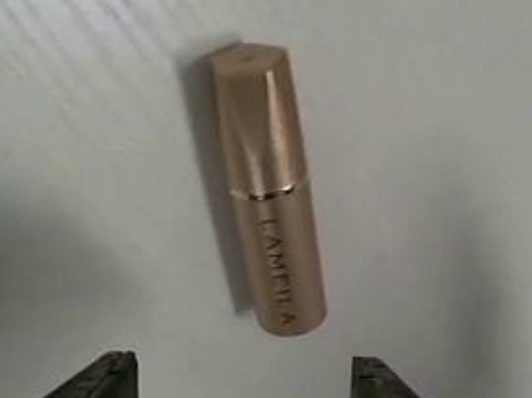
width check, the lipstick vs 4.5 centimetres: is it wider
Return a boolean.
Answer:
false
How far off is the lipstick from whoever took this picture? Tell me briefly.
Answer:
18.0 centimetres from the camera.
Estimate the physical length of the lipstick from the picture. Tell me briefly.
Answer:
Roughly 8.0 centimetres at its longest.
